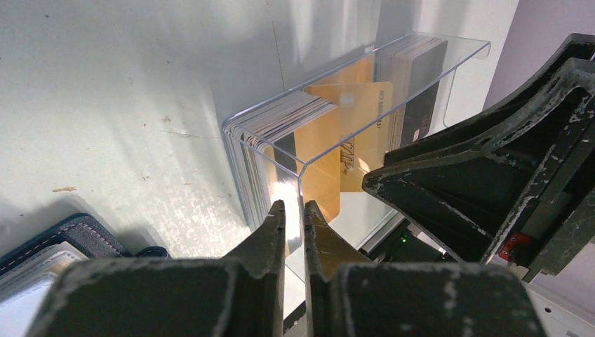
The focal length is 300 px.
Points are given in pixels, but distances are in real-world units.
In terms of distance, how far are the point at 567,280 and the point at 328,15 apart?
2.323ft

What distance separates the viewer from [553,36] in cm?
44.2

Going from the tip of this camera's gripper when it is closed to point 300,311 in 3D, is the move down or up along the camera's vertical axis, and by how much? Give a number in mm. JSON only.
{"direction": "down", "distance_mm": 134}

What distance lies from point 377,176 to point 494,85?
0.475 m

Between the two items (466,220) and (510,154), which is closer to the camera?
(510,154)

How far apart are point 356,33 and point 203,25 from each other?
4.44 inches

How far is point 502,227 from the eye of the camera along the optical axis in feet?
0.435

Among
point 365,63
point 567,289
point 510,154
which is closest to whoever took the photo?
point 510,154

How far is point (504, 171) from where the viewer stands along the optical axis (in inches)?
5.20

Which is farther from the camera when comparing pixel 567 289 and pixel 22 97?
pixel 567 289

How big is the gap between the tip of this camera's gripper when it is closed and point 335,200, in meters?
0.060

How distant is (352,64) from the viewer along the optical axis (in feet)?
0.702

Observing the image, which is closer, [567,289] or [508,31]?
[508,31]

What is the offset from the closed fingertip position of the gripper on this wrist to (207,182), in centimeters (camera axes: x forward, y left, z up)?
(2.0, 5.0, 1.1)

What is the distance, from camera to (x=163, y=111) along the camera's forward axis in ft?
0.445

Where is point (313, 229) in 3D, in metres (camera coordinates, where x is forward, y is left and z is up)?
(0.102, -0.005, -0.021)

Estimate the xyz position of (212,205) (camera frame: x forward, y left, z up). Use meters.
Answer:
(0.179, 0.052, -0.022)

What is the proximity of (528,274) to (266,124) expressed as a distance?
141mm

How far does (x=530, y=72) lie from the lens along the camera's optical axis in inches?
18.99

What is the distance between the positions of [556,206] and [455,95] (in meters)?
0.302

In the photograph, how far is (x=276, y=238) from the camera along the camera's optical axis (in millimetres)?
94

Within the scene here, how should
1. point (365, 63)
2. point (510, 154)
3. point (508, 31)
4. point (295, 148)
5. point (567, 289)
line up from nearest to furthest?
1. point (510, 154)
2. point (295, 148)
3. point (365, 63)
4. point (508, 31)
5. point (567, 289)

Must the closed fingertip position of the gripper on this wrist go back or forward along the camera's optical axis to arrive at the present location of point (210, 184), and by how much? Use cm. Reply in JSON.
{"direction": "forward", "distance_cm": 2.3}

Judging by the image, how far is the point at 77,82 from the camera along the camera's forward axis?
10.9cm

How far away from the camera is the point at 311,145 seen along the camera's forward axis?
15.7cm

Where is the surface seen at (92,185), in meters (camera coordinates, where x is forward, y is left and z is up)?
(0.127, 0.088, -0.007)

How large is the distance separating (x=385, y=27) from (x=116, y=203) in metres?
0.212
